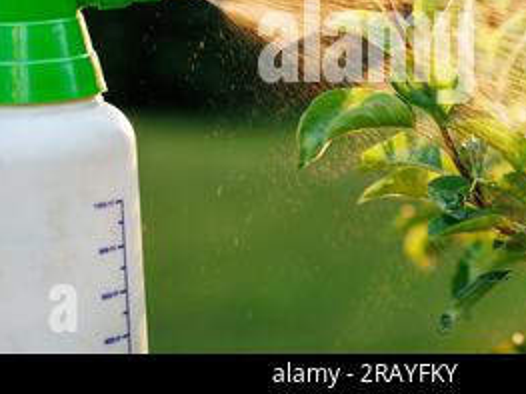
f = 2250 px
- What's the camera's distance to the white plastic container @ column 43, row 229? No need to be exact.
- The white plastic container @ column 43, row 229 has a depth from the camera of 1.14m.
